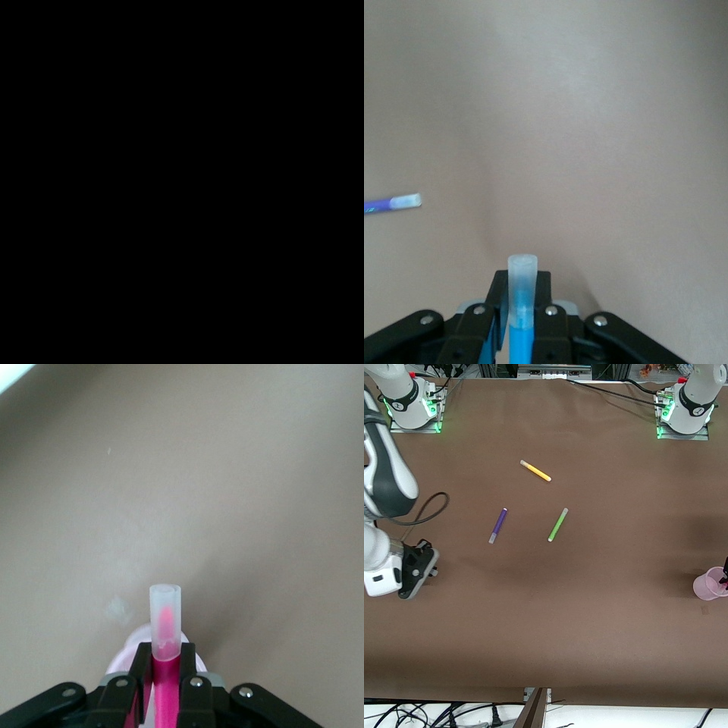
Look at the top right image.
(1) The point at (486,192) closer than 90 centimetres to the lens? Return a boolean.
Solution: true
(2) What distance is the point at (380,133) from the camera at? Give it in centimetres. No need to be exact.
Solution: about 39 centimetres
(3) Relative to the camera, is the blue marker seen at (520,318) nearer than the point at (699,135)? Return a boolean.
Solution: true
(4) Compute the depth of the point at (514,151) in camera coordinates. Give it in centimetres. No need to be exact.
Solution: about 36 centimetres
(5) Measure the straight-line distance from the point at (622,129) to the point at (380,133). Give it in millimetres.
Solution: about 313 millimetres
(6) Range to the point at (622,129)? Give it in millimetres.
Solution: about 342 millimetres
